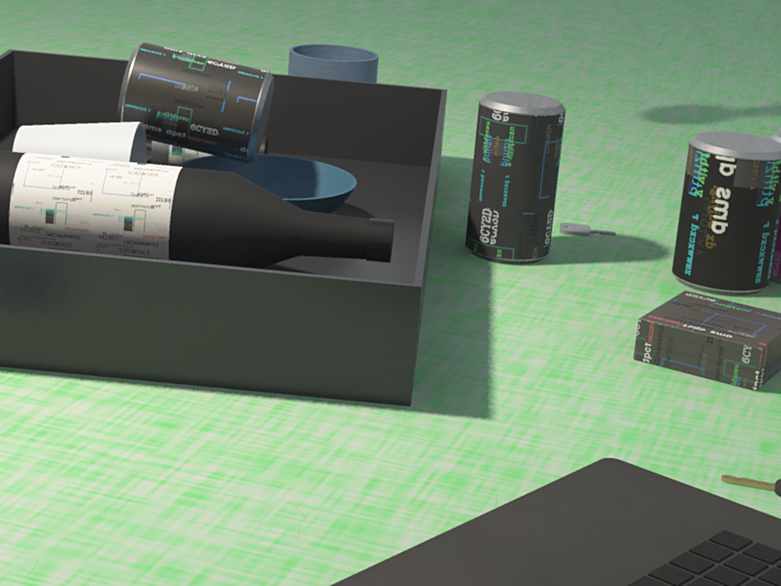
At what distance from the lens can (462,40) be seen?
7.619ft

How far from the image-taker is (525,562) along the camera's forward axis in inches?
33.35

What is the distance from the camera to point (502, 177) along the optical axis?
134.0 cm

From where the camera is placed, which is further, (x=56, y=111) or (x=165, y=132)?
(x=56, y=111)

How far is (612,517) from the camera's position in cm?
90.4

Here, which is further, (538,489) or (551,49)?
(551,49)

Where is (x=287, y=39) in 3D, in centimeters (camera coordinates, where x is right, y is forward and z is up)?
(-12.8, 222.1, 31.6)

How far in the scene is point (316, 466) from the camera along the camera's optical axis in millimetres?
965

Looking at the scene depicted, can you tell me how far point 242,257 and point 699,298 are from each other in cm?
31.5

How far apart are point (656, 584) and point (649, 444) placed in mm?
208

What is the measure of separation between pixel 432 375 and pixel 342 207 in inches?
14.94

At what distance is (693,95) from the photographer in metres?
2.084

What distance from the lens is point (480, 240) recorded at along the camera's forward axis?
4.471 feet

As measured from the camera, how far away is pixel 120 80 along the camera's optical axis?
1.619 m

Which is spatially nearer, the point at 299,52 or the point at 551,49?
the point at 299,52

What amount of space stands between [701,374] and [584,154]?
62.0cm

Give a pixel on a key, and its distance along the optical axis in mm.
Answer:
[581,230], 1462 mm

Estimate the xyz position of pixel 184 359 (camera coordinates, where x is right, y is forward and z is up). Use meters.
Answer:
(-0.122, 1.060, -0.039)
